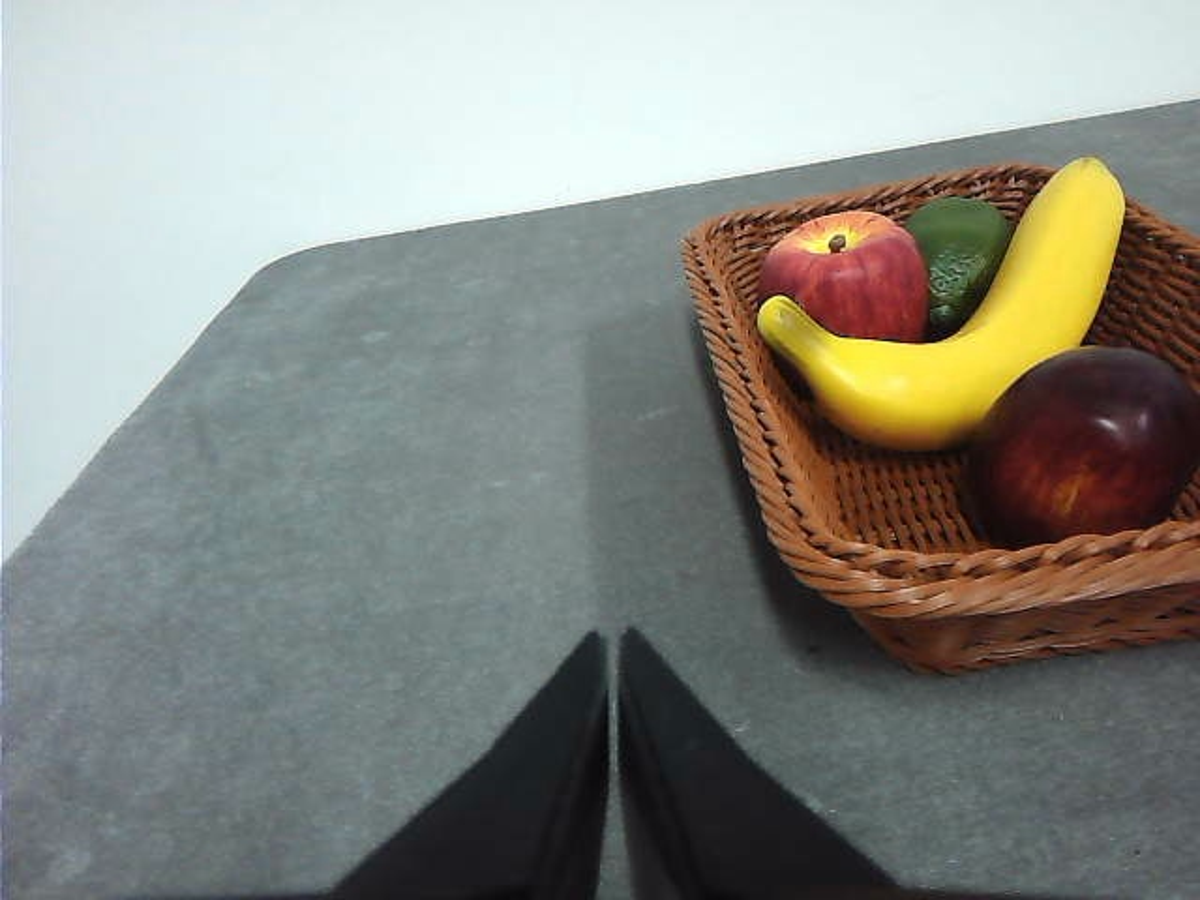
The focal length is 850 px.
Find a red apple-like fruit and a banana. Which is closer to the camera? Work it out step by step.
Red apple-like fruit: at (852, 267), depth ≈ 33.1 cm
Banana: at (893, 394), depth ≈ 29.8 cm
Depths: 29.8 < 33.1
Closer to the camera: banana
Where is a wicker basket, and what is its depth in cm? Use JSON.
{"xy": [869, 525], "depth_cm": 29.9}
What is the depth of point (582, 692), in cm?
10.1
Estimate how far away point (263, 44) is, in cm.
62.6
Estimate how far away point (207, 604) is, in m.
0.33
